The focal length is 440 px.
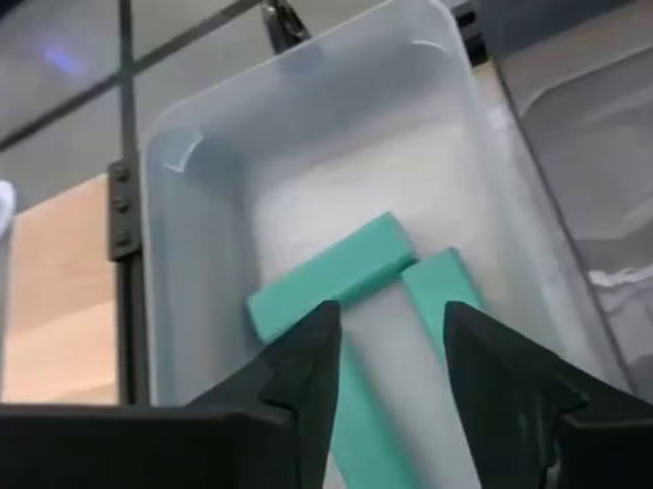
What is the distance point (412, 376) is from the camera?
0.586ft

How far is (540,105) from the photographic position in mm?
187

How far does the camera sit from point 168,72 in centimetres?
165.6

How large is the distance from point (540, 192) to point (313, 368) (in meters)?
0.144

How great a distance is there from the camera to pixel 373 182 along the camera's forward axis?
0.681 feet

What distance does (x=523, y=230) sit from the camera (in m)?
0.176

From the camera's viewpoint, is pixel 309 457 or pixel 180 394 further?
pixel 180 394

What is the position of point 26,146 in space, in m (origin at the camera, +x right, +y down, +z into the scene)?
(-1.293, -0.425, 1.927)

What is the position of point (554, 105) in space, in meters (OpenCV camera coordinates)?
(0.097, -0.059, 0.184)

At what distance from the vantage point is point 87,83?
1.857 m

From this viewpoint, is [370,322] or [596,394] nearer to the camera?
[596,394]

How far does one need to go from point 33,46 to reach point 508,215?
2.615 meters

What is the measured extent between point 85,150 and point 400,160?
1851 mm

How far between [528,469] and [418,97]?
0.161 metres

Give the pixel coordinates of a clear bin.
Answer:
[195,245]

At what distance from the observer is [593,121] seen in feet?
0.579

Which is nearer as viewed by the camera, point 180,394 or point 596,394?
point 596,394

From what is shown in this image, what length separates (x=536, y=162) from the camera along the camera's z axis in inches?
7.15
